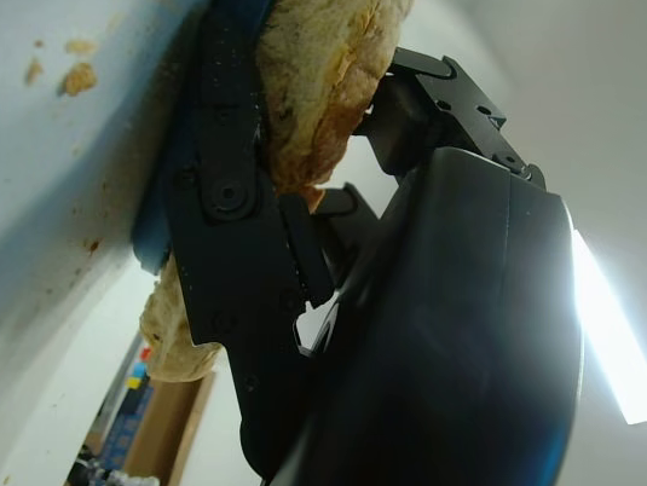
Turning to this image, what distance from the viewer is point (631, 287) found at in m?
1.699

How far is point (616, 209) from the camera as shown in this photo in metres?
1.798

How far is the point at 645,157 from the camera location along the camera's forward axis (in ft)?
5.737

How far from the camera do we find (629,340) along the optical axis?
66.11 inches
